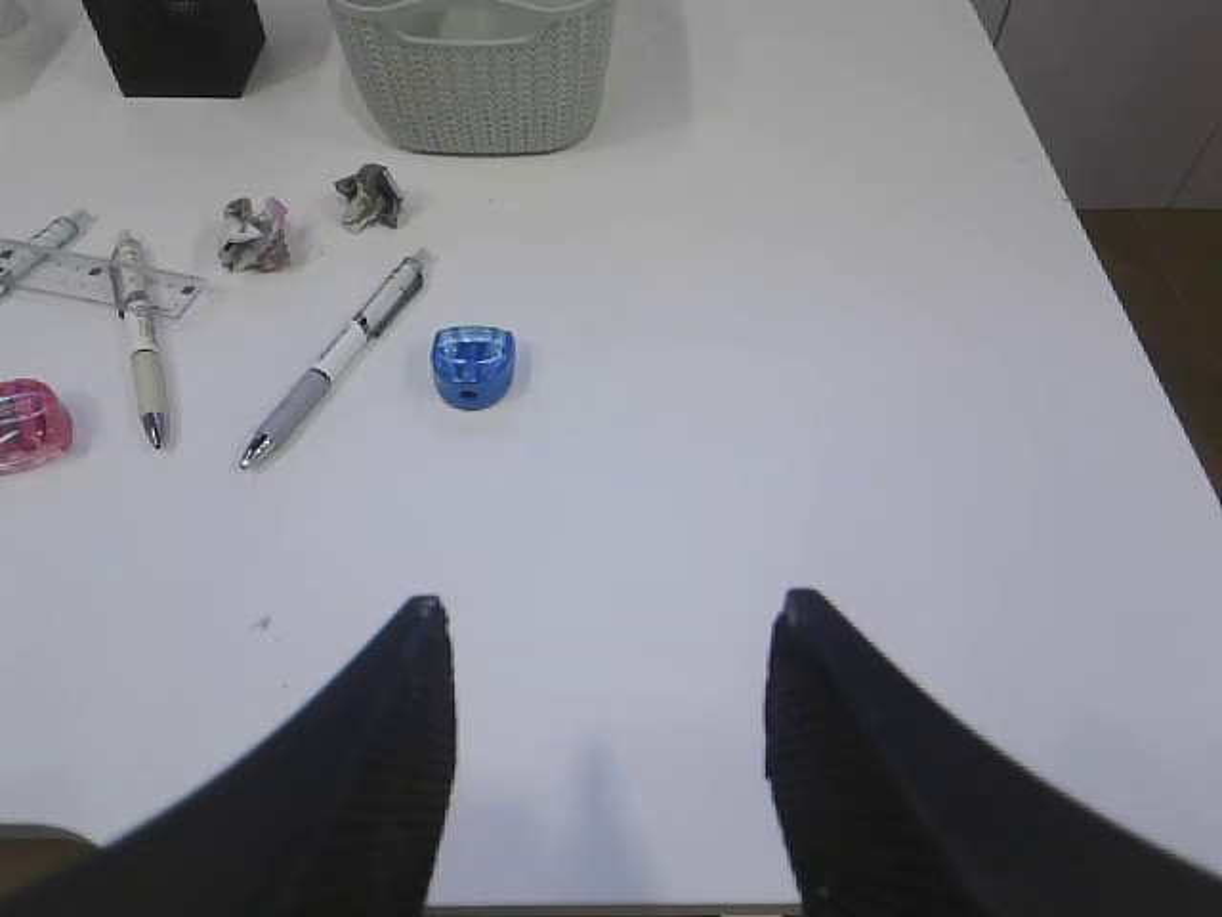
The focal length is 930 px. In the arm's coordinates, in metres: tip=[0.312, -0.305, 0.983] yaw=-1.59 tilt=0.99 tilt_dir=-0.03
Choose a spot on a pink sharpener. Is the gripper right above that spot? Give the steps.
Pink sharpener: pixel (23, 421)
Where the gripper would land: (588, 862)
Error right in the image ≈ -0.236 m
Error up in the image ≈ 0.176 m
Image right, in the arm's axes = (cos(yaw), sin(yaw)) = (cos(-1.59), sin(-1.59)) = (-0.019, -1.000)
Image up, in the arm's axes = (-sin(yaw), cos(yaw)) = (1.000, -0.019)
Move = error right × image right + error up × image up = -0.236 × (-0.019, -1.000) + 0.176 × (1.000, -0.019) = (0.180, 0.233) m
New position = tip + move = (0.312, -0.305) + (0.180, 0.233) = (0.492, -0.072) m
Distance to move = √(0.180² + 0.233²) = 0.294 m
Lined up (within 0.02 m)? 0.294 ≥ 0.02, so no
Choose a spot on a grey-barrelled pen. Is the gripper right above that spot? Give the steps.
Grey-barrelled pen: pixel (331, 360)
Where the gripper would land: (588, 862)
Error right in the image ≈ -0.116 m
Error up in the image ≈ 0.214 m
Image right, in the arm's axes = (cos(yaw), sin(yaw)) = (cos(-1.59), sin(-1.59)) = (-0.019, -1.000)
Image up, in the arm's axes = (-sin(yaw), cos(yaw)) = (1.000, -0.019)
Move = error right × image right + error up × image up = -0.116 × (-0.019, -1.000) + 0.214 × (1.000, -0.019) = (0.216, 0.112) m
New position = tip + move = (0.312, -0.305) + (0.216, 0.112) = (0.528, -0.193) m
Distance to move = √(0.216² + 0.112²) = 0.243 m
Lined up (within 0.02 m)? 0.243 ≥ 0.02, so no
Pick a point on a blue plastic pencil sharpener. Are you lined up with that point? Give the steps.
Blue plastic pencil sharpener: pixel (472, 363)
Where the gripper would land: (588, 862)
Error right in the image ≈ -0.050 m
Error up in the image ≈ 0.203 m
Image right, in the arm's axes = (cos(yaw), sin(yaw)) = (cos(-1.59), sin(-1.59)) = (-0.019, -1.000)
Image up, in the arm's axes = (-sin(yaw), cos(yaw)) = (1.000, -0.019)
Move = error right × image right + error up × image up = -0.050 × (-0.019, -1.000) + 0.203 × (1.000, -0.019) = (0.204, 0.046) m
New position = tip + move = (0.312, -0.305) + (0.204, 0.046) = (0.516, -0.259) m
Distance to move = √(0.204² + 0.046²) = 0.209 m
Lined up (within 0.02 m)? 0.209 ≥ 0.02, so no
